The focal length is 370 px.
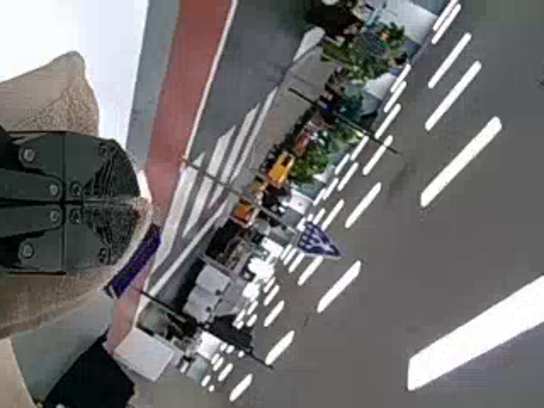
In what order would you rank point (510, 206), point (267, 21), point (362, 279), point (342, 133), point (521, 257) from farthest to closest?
point (342, 133) → point (362, 279) → point (267, 21) → point (510, 206) → point (521, 257)

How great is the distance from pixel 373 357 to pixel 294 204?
896.8 centimetres

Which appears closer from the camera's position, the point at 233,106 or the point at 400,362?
the point at 400,362

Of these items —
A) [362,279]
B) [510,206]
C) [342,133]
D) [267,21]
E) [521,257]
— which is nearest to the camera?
[521,257]

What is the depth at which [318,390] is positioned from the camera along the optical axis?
4.403m

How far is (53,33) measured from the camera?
1.742 feet

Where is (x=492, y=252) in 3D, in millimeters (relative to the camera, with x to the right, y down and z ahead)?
(1628, 359, 2746)

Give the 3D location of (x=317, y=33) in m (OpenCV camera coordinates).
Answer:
(0.889, -3.392, 7.284)

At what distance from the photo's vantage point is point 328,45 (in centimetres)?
847.5

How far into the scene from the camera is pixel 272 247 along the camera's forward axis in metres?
11.587

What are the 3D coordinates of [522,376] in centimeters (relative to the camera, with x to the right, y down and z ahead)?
(128.1, 88.4, 189.7)

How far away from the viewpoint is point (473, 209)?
337.6 centimetres

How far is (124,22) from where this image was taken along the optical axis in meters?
0.651

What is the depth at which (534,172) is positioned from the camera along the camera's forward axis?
279.2 cm

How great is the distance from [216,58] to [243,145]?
329.4 centimetres

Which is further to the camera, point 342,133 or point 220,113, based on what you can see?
point 342,133

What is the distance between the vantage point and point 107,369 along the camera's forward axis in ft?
14.745

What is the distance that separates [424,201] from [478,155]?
848 mm

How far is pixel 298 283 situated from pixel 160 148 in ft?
20.384

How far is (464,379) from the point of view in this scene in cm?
225.3

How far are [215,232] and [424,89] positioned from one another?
6034 millimetres

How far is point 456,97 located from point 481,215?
345.1cm

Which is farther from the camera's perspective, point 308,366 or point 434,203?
point 308,366
